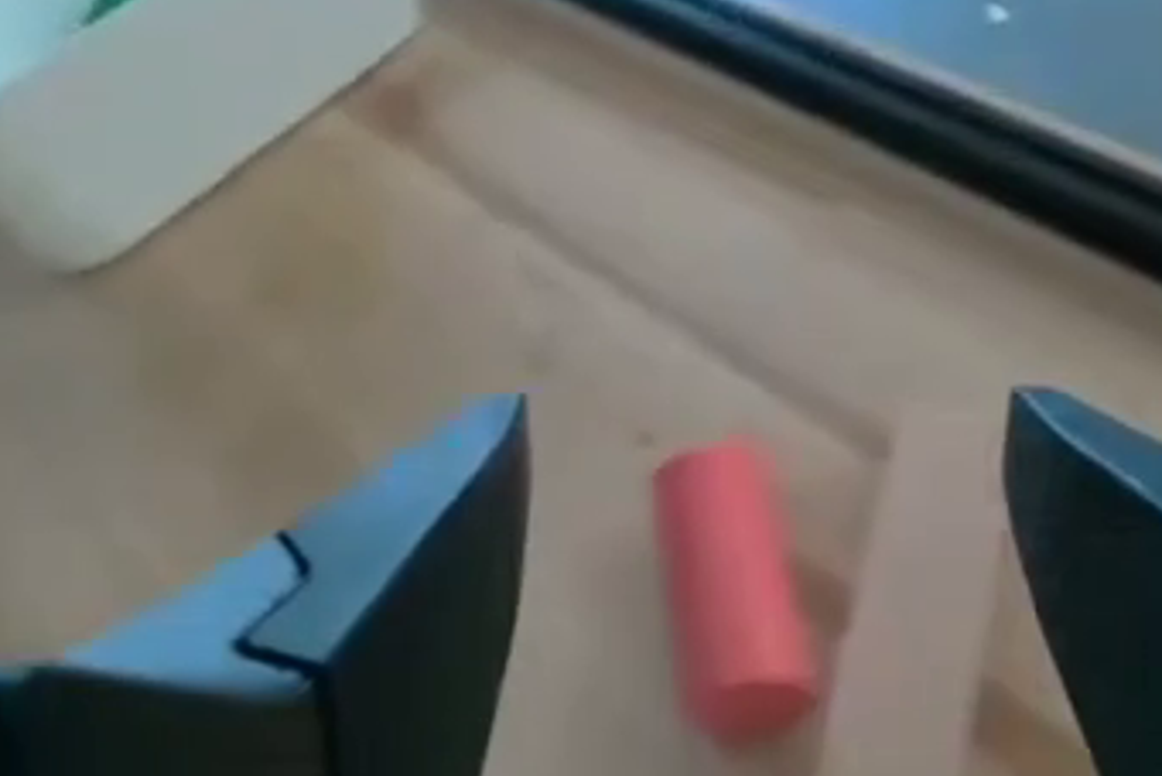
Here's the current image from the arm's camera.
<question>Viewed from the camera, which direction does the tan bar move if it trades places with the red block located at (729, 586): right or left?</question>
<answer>left</answer>
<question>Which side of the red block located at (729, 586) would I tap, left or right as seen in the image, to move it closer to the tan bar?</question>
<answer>left</answer>
